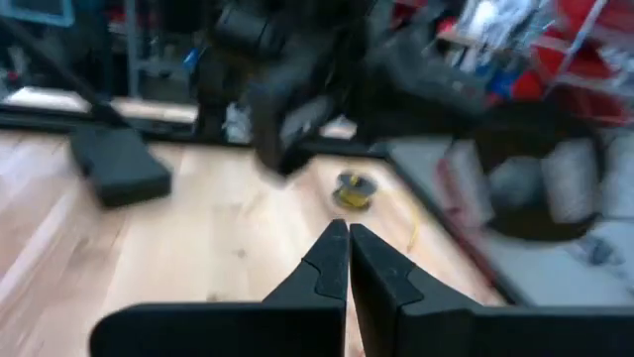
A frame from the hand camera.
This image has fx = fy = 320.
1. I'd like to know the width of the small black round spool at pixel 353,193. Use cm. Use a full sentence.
Width-wise, the small black round spool at pixel 353,193 comes in at 5.3 cm.
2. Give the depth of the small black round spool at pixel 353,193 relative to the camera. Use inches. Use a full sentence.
The distance between the lens and the small black round spool at pixel 353,193 is 20.1 in.
